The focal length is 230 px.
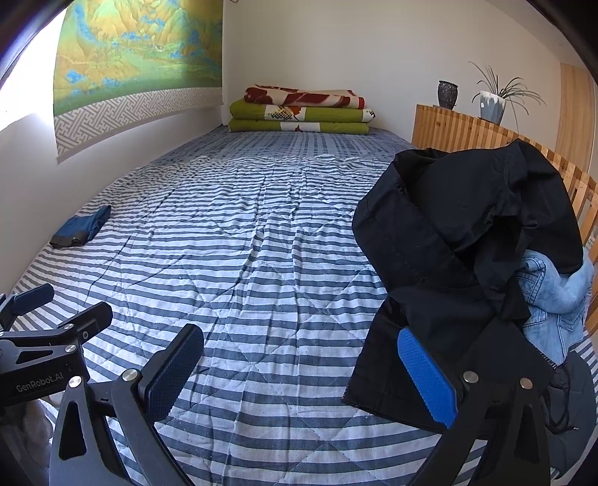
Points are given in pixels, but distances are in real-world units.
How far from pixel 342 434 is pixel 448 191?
251 millimetres

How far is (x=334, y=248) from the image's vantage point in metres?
0.345

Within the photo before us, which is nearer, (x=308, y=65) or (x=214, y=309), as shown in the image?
(x=214, y=309)

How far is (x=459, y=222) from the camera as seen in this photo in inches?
7.21

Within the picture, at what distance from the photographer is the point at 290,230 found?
1.252 ft

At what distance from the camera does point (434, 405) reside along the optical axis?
6.2 centimetres

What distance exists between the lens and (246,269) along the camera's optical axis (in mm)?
309

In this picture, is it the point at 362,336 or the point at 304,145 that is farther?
the point at 304,145

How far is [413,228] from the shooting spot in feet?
0.645

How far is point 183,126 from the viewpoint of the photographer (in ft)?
3.503

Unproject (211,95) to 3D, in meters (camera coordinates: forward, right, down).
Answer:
(1.269, -0.640, -1.156)

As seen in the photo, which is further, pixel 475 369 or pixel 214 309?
pixel 214 309

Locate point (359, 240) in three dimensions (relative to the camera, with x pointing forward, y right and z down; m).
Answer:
(0.242, 0.063, -0.018)

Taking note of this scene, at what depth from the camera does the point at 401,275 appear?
227 millimetres

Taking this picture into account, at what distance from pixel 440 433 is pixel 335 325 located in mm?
163

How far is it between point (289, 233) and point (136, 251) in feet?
0.928

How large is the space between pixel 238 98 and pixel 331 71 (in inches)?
29.74
